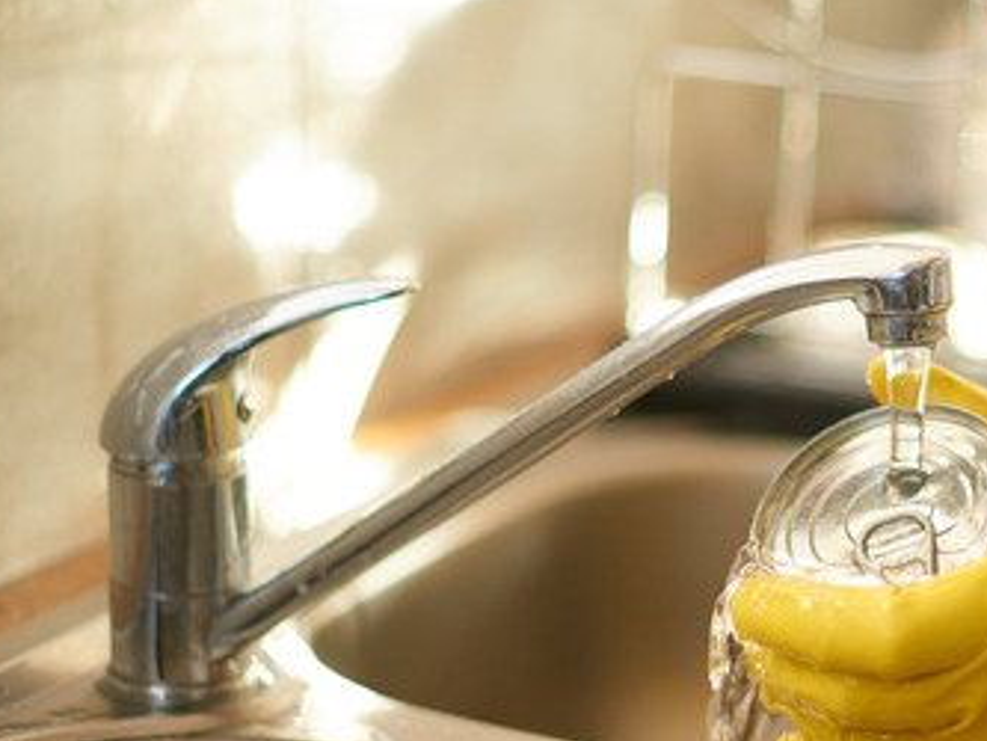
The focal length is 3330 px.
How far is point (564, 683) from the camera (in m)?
1.249
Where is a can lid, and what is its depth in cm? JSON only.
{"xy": [890, 499], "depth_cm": 90.3}
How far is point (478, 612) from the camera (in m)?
1.191
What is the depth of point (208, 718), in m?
0.981
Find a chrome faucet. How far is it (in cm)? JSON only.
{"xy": [208, 457], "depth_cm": 96.6}
